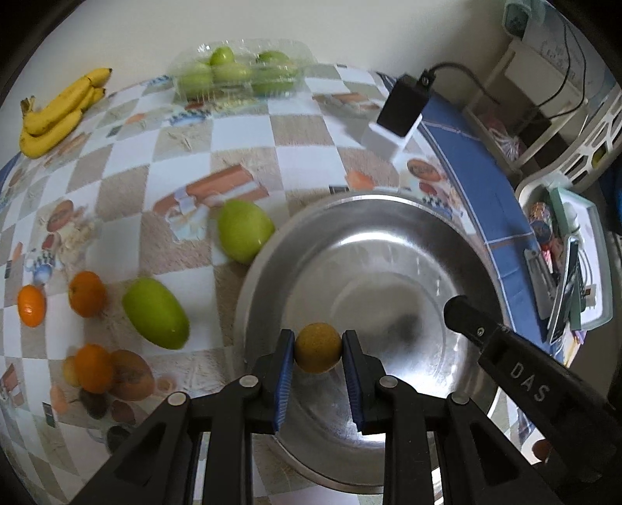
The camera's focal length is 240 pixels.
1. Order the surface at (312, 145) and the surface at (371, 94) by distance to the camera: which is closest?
the surface at (312, 145)
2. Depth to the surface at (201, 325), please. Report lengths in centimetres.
approx. 15.3 cm
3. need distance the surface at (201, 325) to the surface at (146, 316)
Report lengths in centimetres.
approx. 4.3 cm
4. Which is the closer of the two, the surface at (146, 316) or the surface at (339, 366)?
the surface at (146, 316)
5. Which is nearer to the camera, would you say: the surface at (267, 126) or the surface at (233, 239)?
the surface at (233, 239)
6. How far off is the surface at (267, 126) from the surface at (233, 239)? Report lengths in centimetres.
approx. 16.0 cm
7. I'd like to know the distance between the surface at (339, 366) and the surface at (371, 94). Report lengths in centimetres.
approx. 38.7 cm
